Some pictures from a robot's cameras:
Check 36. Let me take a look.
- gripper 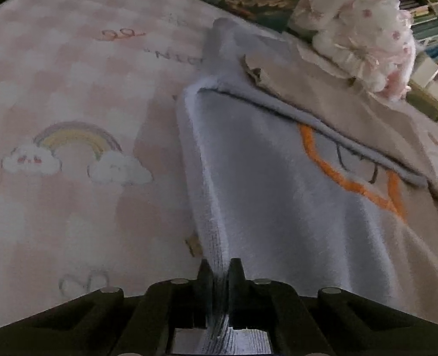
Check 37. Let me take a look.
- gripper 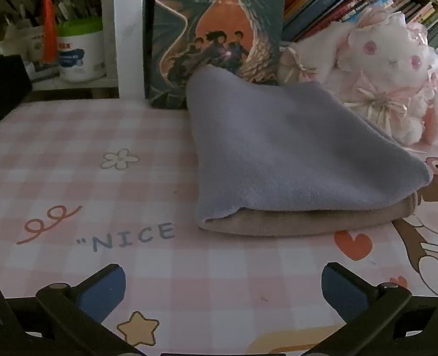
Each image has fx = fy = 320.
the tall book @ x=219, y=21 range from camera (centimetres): 36.1
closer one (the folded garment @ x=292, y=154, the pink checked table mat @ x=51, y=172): folded garment
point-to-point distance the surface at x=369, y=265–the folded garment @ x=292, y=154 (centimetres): 10.7
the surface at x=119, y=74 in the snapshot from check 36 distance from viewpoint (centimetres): 27.8
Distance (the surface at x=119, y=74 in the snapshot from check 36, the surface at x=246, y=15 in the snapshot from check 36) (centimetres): 30.5
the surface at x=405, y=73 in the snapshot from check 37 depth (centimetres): 34.2
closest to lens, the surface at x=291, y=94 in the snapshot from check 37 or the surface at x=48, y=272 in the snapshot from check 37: surface at x=48, y=272 in the snapshot from check 37
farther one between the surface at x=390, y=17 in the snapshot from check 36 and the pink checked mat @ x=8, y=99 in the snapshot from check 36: surface at x=390, y=17 in the snapshot from check 36
